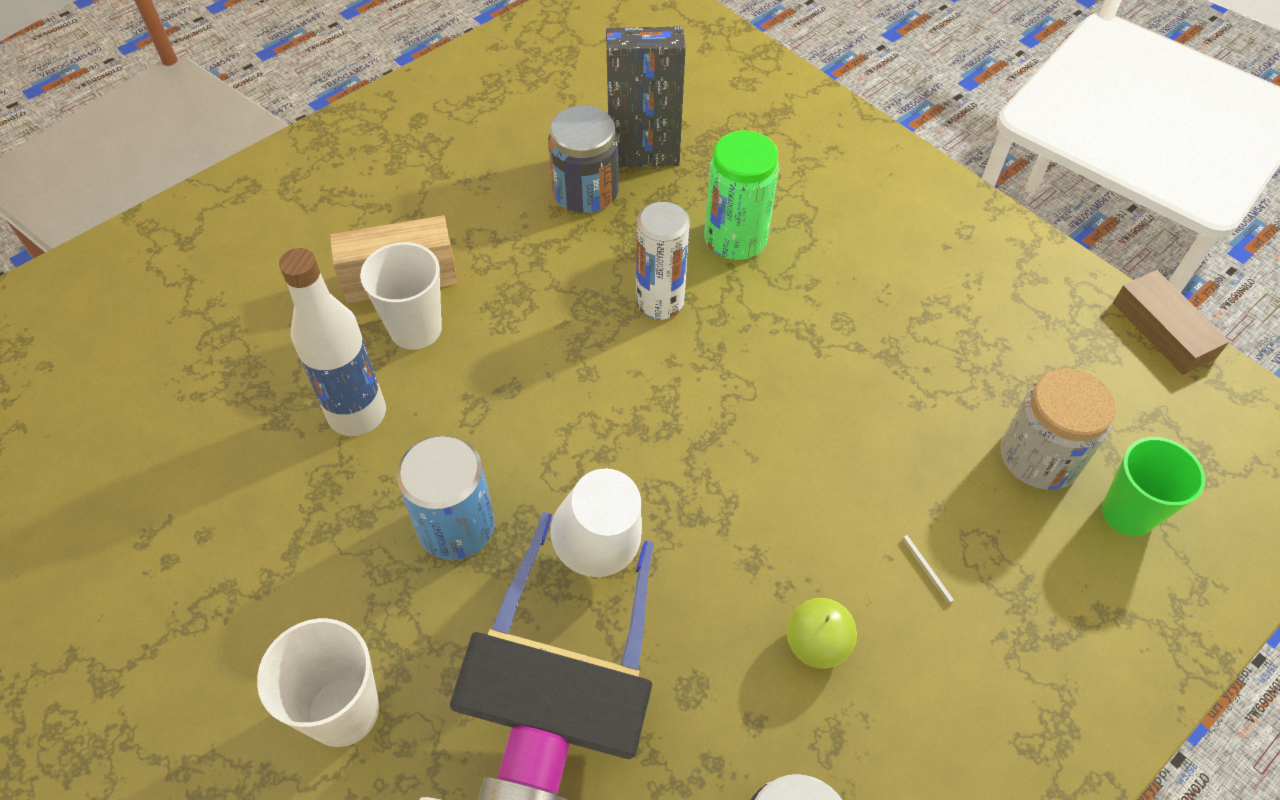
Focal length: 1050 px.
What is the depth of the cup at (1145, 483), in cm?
93.2
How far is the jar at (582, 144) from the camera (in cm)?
116.9
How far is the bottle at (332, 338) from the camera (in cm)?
93.7
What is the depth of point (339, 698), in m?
0.910
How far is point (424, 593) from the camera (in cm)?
96.9
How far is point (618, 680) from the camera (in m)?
0.846
